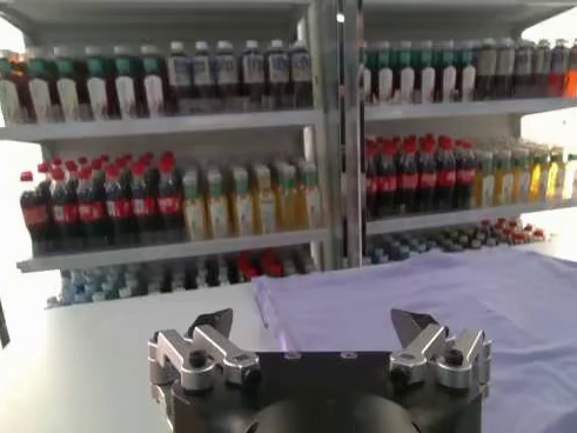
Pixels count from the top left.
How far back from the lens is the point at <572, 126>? 1.334 m.
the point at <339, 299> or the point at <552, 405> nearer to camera The point at <552, 405>.
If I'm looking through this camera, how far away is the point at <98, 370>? 0.363 m.
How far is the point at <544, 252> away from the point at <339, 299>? 0.341 m.
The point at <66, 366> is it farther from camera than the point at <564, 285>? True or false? False.
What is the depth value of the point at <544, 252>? 0.567 m.
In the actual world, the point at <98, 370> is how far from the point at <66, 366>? 0.035 m.
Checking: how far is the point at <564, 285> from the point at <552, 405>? 0.227 m.
